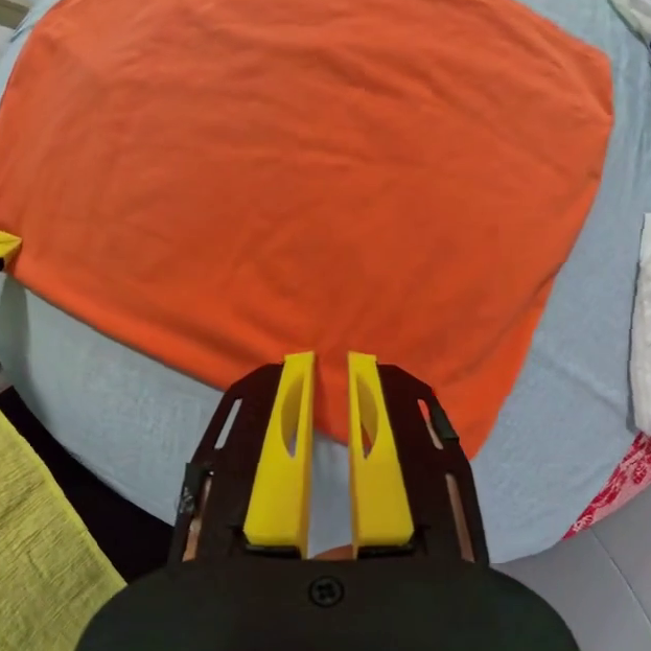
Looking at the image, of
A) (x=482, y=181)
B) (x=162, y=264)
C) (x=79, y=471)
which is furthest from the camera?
(x=79, y=471)

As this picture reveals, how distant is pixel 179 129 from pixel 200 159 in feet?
0.134

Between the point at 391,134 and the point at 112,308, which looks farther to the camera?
the point at 112,308

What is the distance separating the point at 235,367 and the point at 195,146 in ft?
0.618

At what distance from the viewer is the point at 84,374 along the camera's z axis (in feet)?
0.853

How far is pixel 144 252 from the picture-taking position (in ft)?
0.743

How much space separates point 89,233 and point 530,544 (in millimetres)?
645

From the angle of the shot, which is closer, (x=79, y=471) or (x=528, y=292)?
(x=528, y=292)

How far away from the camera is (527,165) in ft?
0.603

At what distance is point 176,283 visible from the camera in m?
0.228

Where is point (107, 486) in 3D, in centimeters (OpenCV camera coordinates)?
(-30.8, 20.8, 29.5)

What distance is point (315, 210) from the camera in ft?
0.691

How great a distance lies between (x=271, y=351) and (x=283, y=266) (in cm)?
6.6

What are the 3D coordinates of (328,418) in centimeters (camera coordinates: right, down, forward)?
(0.2, 7.6, 23.0)

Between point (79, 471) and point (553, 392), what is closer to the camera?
point (553, 392)

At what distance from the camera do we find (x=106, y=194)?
0.220 metres

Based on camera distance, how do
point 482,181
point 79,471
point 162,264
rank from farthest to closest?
point 79,471 > point 162,264 > point 482,181

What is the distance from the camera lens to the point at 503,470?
24.2 centimetres

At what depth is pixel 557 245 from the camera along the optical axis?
0.607 ft

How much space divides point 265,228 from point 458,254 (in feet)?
0.472

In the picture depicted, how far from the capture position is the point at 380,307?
0.706ft

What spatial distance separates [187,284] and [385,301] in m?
0.159

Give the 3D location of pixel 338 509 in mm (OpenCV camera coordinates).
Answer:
(13, 192, 265)
